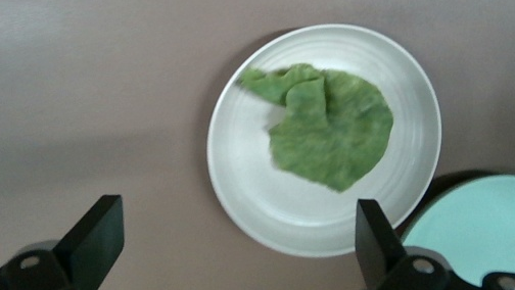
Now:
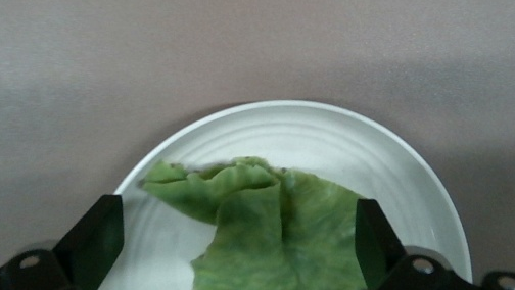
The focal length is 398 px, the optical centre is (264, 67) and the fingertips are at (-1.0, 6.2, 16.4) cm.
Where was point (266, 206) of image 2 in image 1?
[316, 92]
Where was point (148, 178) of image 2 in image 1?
[242, 78]
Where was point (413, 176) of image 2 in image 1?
[406, 70]
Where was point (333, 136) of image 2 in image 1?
[355, 47]
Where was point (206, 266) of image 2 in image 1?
[278, 131]
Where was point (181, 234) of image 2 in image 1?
[261, 113]
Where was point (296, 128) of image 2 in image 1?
[331, 42]
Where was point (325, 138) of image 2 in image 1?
[350, 48]
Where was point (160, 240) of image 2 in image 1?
[249, 117]
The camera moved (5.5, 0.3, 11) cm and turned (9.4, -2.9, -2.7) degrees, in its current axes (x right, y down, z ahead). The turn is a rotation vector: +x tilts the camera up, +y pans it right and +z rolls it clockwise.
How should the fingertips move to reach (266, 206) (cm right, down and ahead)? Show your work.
In image 1: (316, 92)
Lens distortion: small
Corrected for the turn = (316, 92) rotated by (-9.4, 2.9, 2.7) degrees = (335, 162)
Parallax in x = 335 − 266 = 69 px
Pixels from centre = 335 − 264 = 71 px
Depth = (focal length × move right − pixels from centre × move ahead) / parallax = (398 × 5.5 − 71 × 11) / 69 = (2189 − 781) / 69 = 1408 / 69 = 20.4 cm
Right of the camera = (x − centre x) × depth / focal length = (266 − 264) × 20.4 / 398 = 0.1 cm
Down from the camera = (y − centre y) × depth / focal length = (206 − 67) × 20.4 / 398 = 7.1 cm
Offset = (right, down, depth) − fingertips = (0.1, 7.1, 20.4) − (-1.0, 6.2, 16.4) = (1.1, 0.9, 4.0) cm
Would the fingertips close on that exact spot? no
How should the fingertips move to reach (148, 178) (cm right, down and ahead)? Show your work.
In image 1: (242, 78)
Lens distortion: small
Corrected for the turn = (242, 78) rotated by (-9.4, 2.9, 2.7) degrees = (260, 144)
Parallax in x = 260 − 148 = 112 px
Pixels from centre = 260 − 264 = -4 px
Depth = (focal length × move right − pixels from centre × move ahead) / parallax = (398 × 5.5 − (-4) × 11) / 112 = (2189 − (-44)) / 112 = 2233 / 112 = 19.9 cm
Right of the camera = (x − centre x) × depth / focal length = (148 − 264) × 19.9 / 398 = -5.8 cm
Down from the camera = (y − centre y) × depth / focal length = (178 − 67) × 19.9 / 398 = 5.5 cm
Offset = (right, down, depth) − fingertips = (-5.8, 5.5, 19.9) − (-1.0, 6.2, 16.4) = (-4.8, -0.7, 3.5) cm
Would the fingertips close on that exact spot? no
